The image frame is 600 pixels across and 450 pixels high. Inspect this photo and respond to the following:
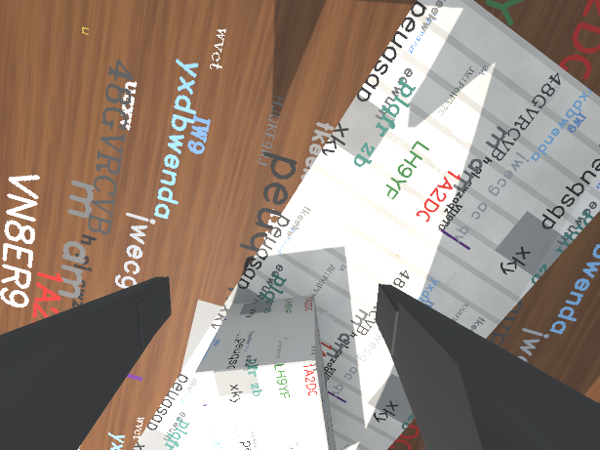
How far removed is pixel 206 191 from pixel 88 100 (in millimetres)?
114

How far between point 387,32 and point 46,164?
291 mm

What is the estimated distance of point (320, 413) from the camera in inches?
7.40

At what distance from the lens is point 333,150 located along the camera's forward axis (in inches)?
9.40

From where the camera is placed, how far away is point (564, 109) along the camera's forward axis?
8.87 inches

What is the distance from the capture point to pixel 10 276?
275 mm

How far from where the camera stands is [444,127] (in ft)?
0.759

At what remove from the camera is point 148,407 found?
0.988ft

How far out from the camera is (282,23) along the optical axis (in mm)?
220

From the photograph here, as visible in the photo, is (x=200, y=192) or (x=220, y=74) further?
(x=200, y=192)

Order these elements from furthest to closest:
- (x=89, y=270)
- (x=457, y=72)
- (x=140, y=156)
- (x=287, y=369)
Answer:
(x=89, y=270) > (x=140, y=156) > (x=457, y=72) > (x=287, y=369)

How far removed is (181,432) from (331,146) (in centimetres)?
31.8

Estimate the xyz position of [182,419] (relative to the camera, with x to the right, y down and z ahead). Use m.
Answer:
(-0.118, 0.196, 0.302)

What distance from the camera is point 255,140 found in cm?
23.9

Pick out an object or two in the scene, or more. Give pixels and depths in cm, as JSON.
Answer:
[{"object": "box", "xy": [267, 384], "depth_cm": 18.5}]

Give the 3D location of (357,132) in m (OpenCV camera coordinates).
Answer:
(0.046, -0.073, 0.235)

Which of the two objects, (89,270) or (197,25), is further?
(89,270)

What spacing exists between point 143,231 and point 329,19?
0.225 meters
